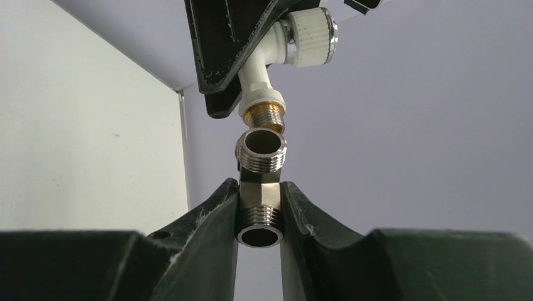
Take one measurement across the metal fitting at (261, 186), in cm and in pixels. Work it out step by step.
True size ≈ 5.3 cm
Edges: (261, 128), (261, 247)
Size in the image = 247 - 128 = 119 px
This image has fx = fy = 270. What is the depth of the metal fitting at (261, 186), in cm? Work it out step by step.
Distance = focal length * true size / size in the image = 270 * 5.3 / 119 = 12.0 cm
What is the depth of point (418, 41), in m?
0.729
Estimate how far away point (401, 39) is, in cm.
75.1
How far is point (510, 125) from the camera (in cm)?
59.5
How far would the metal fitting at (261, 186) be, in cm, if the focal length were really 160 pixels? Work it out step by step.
Distance = focal length * true size / size in the image = 160 * 5.3 / 119 = 7.1 cm
